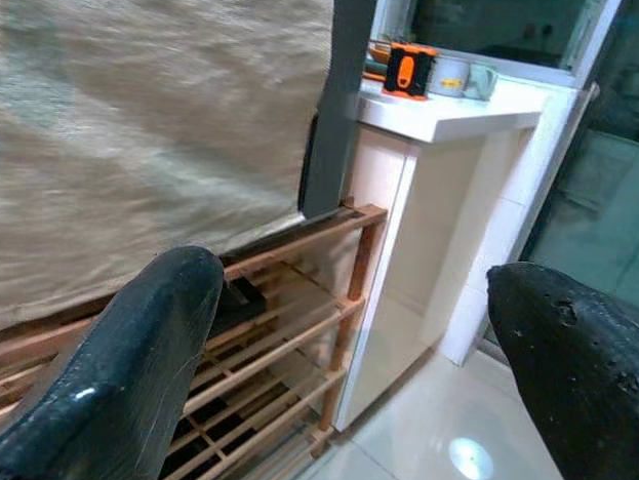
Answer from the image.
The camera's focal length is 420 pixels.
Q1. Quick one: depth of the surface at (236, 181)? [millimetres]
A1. 405

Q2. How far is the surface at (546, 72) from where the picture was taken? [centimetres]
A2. 91.4

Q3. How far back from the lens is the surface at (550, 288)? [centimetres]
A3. 7.7

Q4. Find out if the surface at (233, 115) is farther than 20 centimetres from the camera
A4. Yes.

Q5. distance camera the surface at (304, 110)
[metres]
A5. 0.429

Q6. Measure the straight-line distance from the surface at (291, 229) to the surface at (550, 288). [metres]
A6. 0.438

